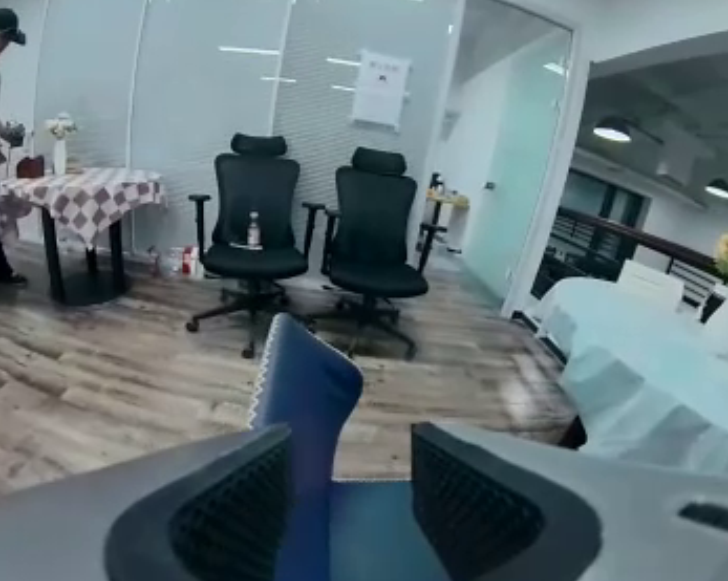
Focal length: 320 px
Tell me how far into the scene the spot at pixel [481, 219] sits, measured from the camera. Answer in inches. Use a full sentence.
The spot at pixel [481, 219] sits 123.8in from the camera.
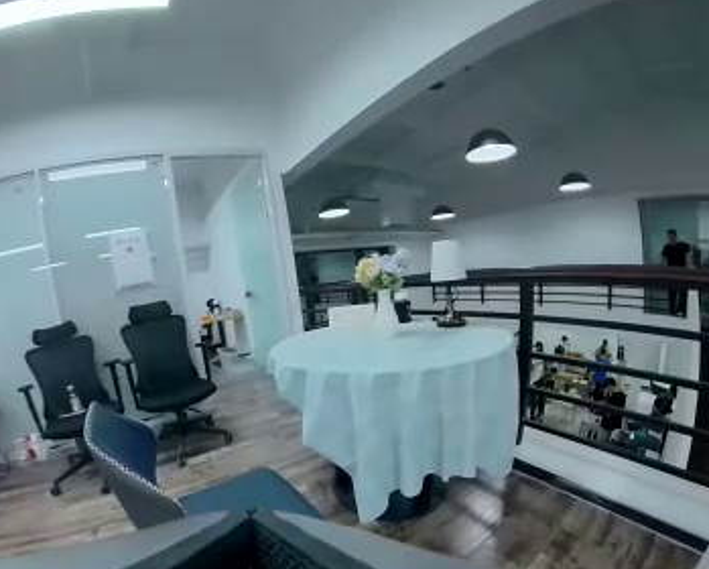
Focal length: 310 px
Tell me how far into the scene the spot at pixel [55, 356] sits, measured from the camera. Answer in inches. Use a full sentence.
The spot at pixel [55, 356] sits 56.5in from the camera.
